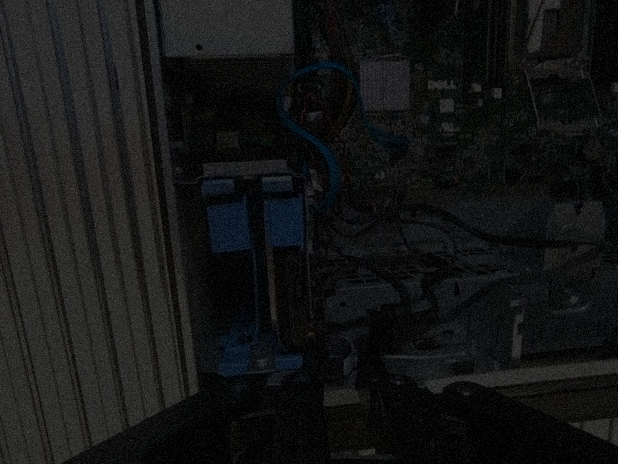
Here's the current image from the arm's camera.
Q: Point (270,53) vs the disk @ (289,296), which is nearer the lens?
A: point (270,53)
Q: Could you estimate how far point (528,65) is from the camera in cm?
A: 34.0
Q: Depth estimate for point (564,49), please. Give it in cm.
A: 34.3
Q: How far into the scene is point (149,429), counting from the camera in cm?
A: 8.6
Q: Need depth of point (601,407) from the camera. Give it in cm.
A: 24.1
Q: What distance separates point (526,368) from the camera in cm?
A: 23.5
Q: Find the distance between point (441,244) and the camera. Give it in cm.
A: 37.6
